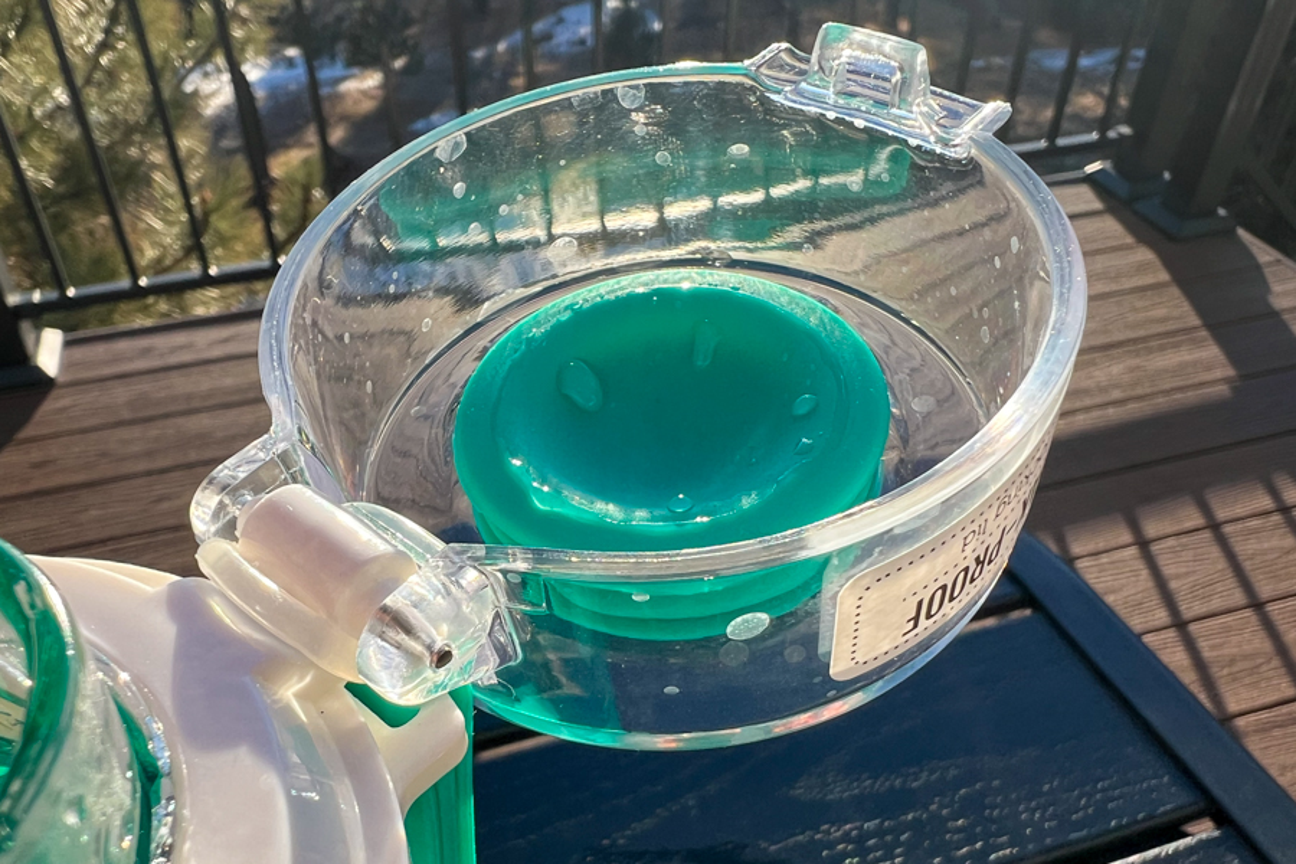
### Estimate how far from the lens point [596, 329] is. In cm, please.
12.0

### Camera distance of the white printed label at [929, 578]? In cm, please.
9.9

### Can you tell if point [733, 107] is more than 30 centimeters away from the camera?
no

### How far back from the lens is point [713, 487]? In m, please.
0.109

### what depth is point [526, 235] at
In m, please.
0.141

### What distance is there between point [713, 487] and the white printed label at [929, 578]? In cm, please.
1.8

